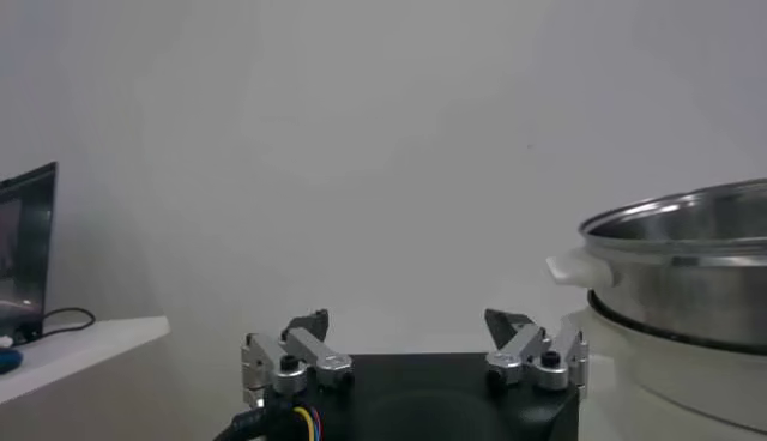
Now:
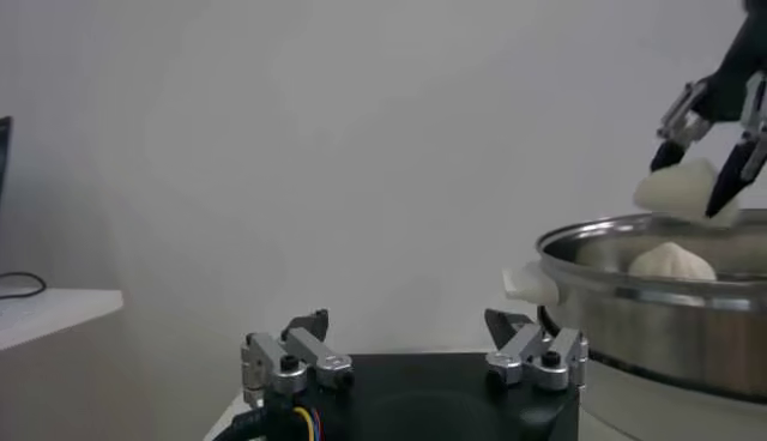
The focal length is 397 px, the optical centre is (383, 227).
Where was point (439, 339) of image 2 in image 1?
[481, 344]
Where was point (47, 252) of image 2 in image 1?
[93, 288]
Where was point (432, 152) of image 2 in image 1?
[456, 155]
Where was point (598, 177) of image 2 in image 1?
[630, 163]
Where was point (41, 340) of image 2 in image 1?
[92, 376]
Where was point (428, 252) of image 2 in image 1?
[462, 255]
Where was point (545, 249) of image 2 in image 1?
[591, 232]
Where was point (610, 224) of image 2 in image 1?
[656, 205]
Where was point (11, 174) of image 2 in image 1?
[57, 217]
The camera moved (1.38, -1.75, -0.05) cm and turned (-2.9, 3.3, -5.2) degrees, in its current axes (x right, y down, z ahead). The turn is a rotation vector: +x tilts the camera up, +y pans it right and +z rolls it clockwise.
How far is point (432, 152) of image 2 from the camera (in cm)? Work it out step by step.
Match in image 1: (456, 155)
Lens distortion: small
With the camera's turn undone = (456, 155) rotated by (2.9, -3.3, 5.2) degrees = (440, 141)
Disparity in y = 141 - 152 = -11 px
Pixels from centre = 141 - 227 = -86 px
Depth = (focal length * move down - pixels from centre * move ahead) / disparity = (397 * (-1.75) - (-86) * (-0.05)) / (-11) = (-694.75 - 4.3) / (-11) = -699.05 / (-11) = 63.5 cm
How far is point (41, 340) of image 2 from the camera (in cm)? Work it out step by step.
Match in image 1: (92, 376)
Lens distortion: small
With the camera's turn undone = (92, 376) rotated by (2.9, -3.3, 5.2) degrees = (48, 331)
Disparity in y = 331 - 340 = -9 px, too small to triangulate
Estimated depth ≈ 74.9 cm
